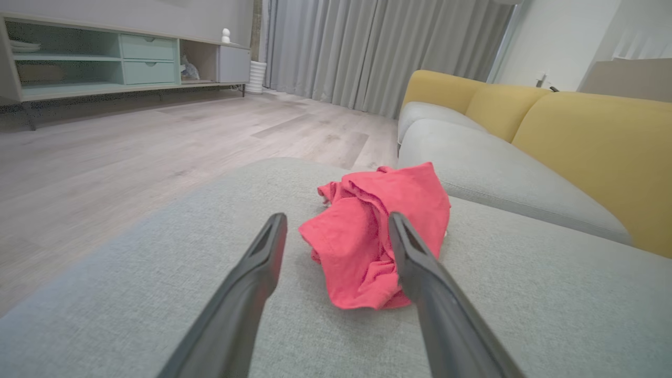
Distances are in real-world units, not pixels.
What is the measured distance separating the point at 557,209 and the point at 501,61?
3051 millimetres

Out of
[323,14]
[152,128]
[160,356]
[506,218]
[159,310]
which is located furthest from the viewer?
[323,14]

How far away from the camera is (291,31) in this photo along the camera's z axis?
3.356 meters

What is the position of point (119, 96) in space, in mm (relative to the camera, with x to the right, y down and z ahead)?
(-1686, -811, 1916)

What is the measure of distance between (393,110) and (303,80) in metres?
1.322

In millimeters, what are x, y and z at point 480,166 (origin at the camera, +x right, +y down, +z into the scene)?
(417, -100, 743)

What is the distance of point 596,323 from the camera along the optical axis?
22.9cm

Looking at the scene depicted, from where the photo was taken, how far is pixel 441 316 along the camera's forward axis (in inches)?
2.59

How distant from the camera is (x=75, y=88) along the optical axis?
1.306 metres

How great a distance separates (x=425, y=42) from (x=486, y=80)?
0.897m

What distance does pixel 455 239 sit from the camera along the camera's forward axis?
1.034ft

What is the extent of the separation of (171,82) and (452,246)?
7.376ft

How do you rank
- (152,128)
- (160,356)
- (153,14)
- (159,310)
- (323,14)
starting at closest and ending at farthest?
(160,356)
(159,310)
(152,128)
(153,14)
(323,14)

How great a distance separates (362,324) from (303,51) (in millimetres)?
3890

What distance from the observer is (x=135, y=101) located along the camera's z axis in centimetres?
190.9

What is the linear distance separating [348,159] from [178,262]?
1490 mm

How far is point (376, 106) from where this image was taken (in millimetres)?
3553

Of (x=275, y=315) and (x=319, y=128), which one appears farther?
(x=319, y=128)

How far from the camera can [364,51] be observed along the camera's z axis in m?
3.296

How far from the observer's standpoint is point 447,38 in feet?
10.065

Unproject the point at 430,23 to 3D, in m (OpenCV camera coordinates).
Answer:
(1.130, -2.146, 3.038)

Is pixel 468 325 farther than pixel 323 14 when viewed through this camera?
No

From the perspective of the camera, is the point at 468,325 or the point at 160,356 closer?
the point at 468,325
